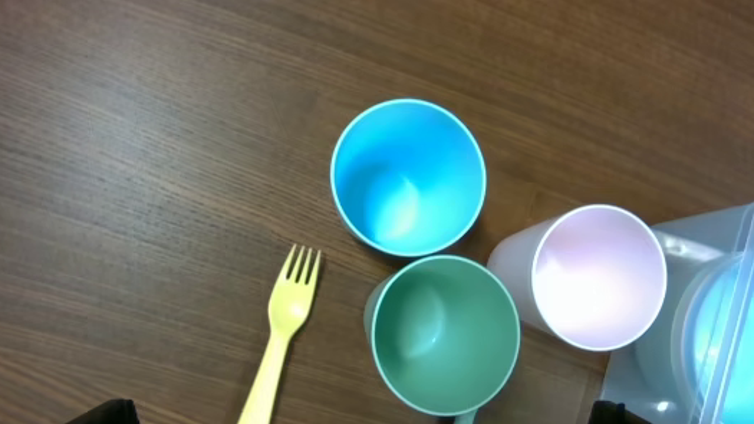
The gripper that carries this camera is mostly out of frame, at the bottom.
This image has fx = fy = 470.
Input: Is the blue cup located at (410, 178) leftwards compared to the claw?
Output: No
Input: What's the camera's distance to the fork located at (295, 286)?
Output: Roughly 0.296 m
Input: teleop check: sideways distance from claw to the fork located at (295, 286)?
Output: Left: 0.043 m
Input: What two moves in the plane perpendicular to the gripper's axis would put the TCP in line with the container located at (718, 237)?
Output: Right: 0.203 m, then down: 0.033 m
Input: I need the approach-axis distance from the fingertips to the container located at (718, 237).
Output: Roughly 0.171 m
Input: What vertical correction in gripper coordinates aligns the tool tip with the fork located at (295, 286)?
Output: Down: 0.074 m
